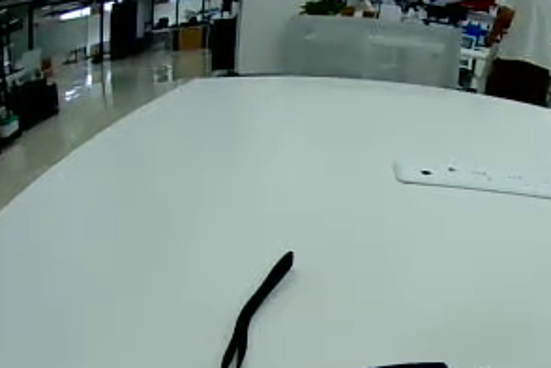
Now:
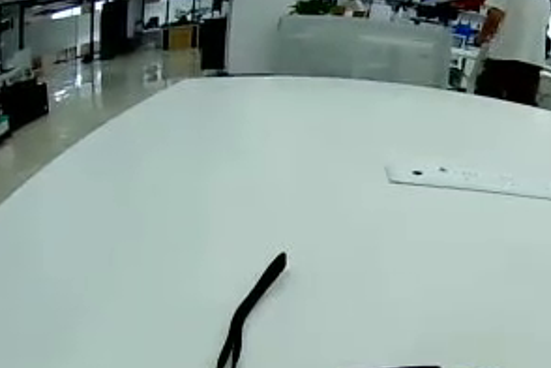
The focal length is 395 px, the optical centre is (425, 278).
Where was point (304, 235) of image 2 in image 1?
[310, 234]
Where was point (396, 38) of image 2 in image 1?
[406, 38]
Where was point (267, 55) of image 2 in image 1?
[276, 55]
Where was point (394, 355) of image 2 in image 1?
[399, 355]
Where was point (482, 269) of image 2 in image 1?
[489, 269]
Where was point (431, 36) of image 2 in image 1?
[442, 37]
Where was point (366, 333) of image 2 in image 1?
[371, 332]
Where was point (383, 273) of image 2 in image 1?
[389, 272]
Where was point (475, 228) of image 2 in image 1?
[482, 228]
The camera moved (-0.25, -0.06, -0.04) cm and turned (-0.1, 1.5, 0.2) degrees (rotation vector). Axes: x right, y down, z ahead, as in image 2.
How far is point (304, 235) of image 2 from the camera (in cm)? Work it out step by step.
Same point in image 1: (310, 234)
Lens distortion: small
Without the rotation = (310, 234) rotated by (0.1, -1.5, -0.2) degrees = (299, 233)
Parallax in x = 299 − 304 = -5 px, too small to triangulate
Estimated depth ≈ 27.2 cm
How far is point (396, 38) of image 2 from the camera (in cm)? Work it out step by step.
Same point in image 1: (406, 38)
Lens distortion: too large to triangulate
Estimated depth ≈ 86.1 cm
